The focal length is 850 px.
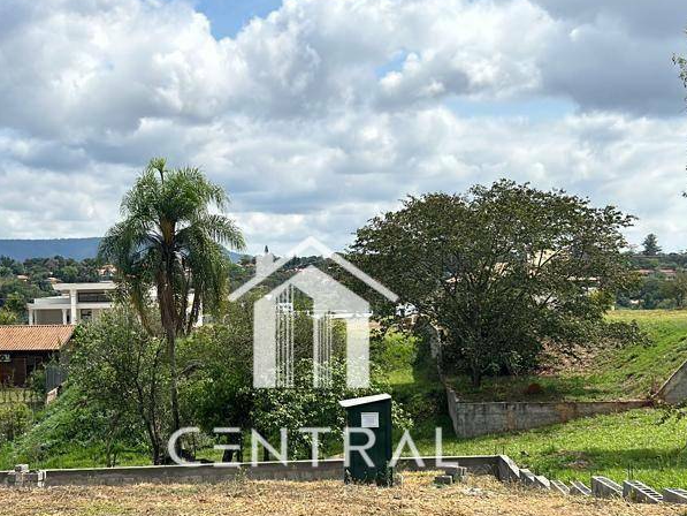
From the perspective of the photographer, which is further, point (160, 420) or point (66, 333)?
point (66, 333)

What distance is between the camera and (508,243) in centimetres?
2494

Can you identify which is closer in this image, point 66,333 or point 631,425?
point 631,425

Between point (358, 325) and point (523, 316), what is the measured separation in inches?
193

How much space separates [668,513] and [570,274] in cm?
1607

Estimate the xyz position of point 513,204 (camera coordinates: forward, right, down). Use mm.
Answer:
(24586, 4741, -1471)

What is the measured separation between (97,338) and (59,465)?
152 inches

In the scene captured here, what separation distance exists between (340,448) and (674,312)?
20849mm

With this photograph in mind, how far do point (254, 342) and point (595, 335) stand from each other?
1118 cm

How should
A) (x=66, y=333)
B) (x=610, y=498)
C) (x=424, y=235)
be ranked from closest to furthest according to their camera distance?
(x=610, y=498)
(x=424, y=235)
(x=66, y=333)

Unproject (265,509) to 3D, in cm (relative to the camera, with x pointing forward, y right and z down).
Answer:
(968, -91, 292)

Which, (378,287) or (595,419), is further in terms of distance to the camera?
(378,287)

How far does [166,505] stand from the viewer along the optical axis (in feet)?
32.5

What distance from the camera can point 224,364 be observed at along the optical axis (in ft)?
57.4

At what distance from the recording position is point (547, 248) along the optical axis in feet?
82.6

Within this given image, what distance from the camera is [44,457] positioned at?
19699mm

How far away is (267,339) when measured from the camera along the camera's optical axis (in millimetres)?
18134

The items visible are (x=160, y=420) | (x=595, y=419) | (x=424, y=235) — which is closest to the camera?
(x=160, y=420)

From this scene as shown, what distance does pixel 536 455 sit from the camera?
16880 mm

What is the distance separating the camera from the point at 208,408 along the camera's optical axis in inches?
662

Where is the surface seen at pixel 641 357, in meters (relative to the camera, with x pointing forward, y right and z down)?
(25.95, 8.78, 2.99)

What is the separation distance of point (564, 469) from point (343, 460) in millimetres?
4745

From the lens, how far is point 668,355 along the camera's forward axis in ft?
81.6
